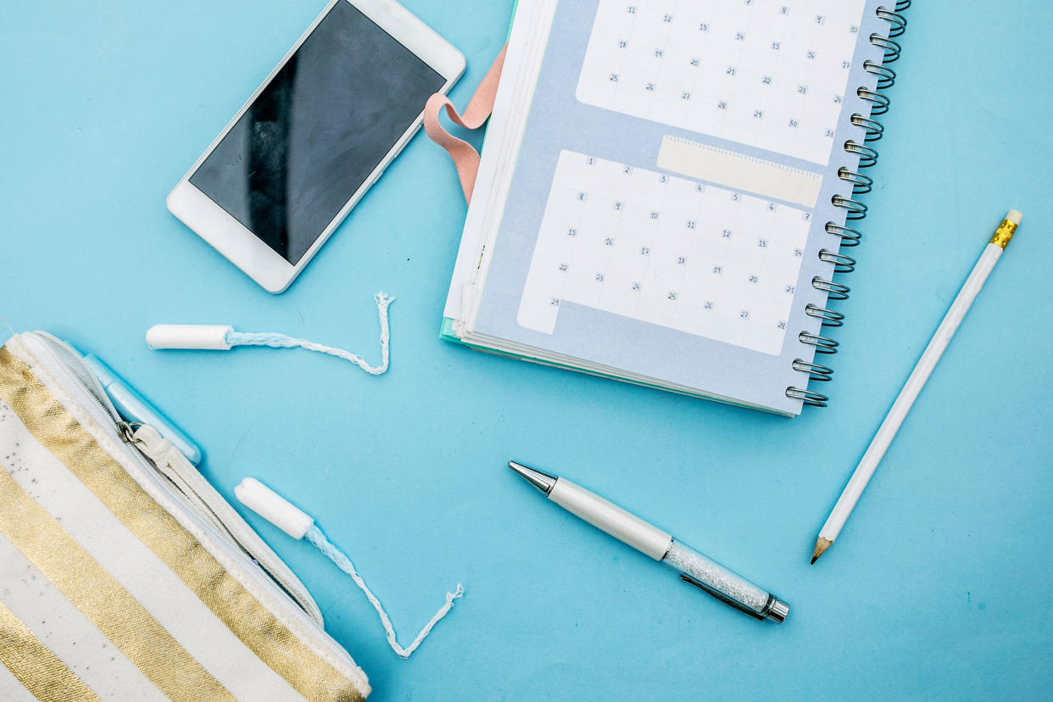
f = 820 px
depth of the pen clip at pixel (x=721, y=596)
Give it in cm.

38

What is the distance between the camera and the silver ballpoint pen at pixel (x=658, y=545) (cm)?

37

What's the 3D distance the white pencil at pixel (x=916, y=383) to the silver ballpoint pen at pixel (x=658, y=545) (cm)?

14

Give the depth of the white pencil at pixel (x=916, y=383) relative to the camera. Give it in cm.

38

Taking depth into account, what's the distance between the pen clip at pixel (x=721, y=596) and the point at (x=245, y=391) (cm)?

24

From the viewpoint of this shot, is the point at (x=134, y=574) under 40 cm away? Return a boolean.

true

